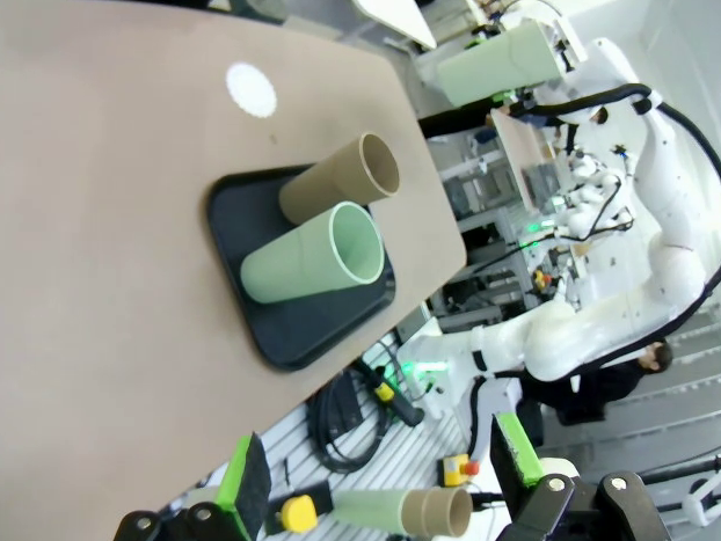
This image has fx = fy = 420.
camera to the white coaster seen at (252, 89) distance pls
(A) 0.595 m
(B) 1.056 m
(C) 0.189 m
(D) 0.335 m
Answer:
(A) 0.595 m
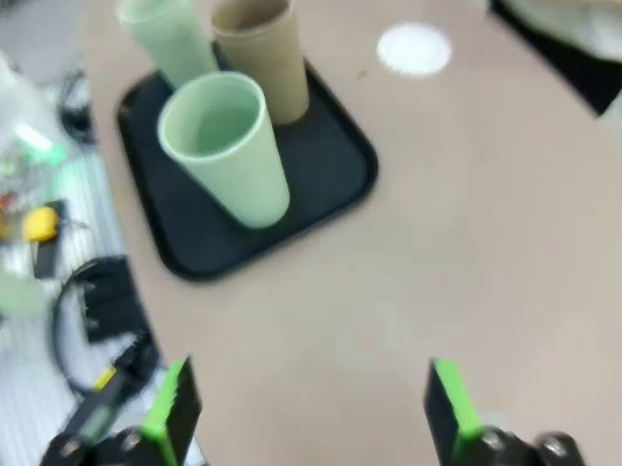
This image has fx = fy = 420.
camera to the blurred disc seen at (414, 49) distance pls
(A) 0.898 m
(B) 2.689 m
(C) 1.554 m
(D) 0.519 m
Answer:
(D) 0.519 m
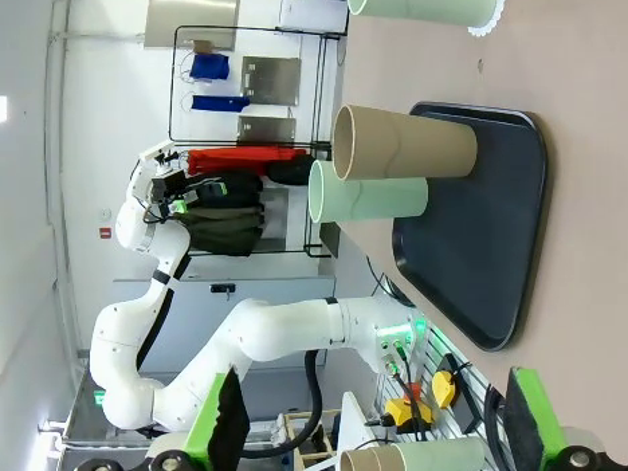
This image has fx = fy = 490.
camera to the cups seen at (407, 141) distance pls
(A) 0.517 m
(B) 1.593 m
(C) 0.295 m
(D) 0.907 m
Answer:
(A) 0.517 m
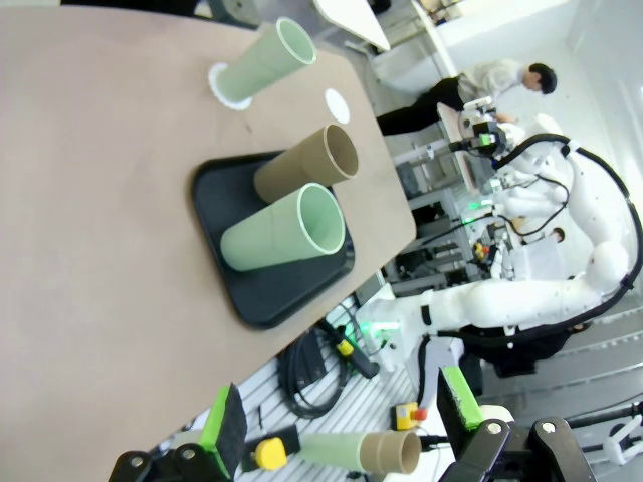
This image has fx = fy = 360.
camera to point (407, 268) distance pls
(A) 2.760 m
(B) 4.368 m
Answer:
(A) 2.760 m
